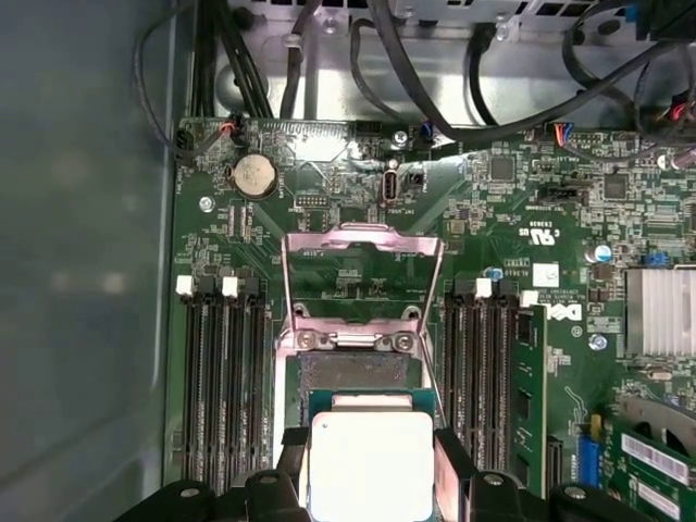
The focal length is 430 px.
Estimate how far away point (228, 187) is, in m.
0.21
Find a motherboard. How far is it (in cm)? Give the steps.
Position in the image: (511, 276)
Edge pixels: (170, 301), (688, 319)
Size in pixels = sqrt((688 - 170)**2 + (319 - 301)**2) = 518 px
Real size ~ 25.0 cm
Depth = focal length * real size / size in pixels = 430 * 25.0 / 518 = 20.8 cm
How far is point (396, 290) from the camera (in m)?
0.21
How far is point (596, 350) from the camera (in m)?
0.21
